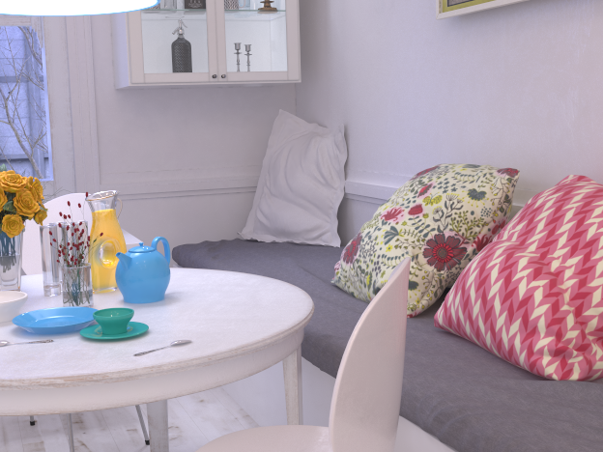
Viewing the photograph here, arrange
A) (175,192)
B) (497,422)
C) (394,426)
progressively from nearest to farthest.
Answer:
(394,426), (497,422), (175,192)

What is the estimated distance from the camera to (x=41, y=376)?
1538mm

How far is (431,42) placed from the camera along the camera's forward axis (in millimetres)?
3183

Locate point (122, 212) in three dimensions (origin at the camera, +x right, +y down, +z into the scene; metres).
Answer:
(-0.89, -0.06, 4.22)

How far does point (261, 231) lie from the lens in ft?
13.7

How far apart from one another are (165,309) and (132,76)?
197cm

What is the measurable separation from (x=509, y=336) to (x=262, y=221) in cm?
227

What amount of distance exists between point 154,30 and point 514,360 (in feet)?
8.01

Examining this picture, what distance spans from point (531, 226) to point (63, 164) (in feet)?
8.64

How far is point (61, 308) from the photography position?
1.99 m

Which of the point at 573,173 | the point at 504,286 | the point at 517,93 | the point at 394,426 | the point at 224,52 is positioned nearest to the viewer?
the point at 394,426

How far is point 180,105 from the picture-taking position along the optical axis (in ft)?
14.0

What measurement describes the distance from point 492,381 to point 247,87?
278cm

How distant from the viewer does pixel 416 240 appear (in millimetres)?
2594

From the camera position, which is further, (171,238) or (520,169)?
(171,238)

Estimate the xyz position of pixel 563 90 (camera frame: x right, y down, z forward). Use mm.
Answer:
(760, -394, 2519)

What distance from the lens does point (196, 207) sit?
4.36m

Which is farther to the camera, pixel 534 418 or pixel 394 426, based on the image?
pixel 534 418

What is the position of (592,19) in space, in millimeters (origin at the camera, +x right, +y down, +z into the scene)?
(798, -566, 2385)

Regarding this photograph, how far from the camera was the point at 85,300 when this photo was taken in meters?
2.07

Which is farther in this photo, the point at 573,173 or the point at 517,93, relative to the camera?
the point at 517,93

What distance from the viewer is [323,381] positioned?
2.43 metres

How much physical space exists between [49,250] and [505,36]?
5.13 feet
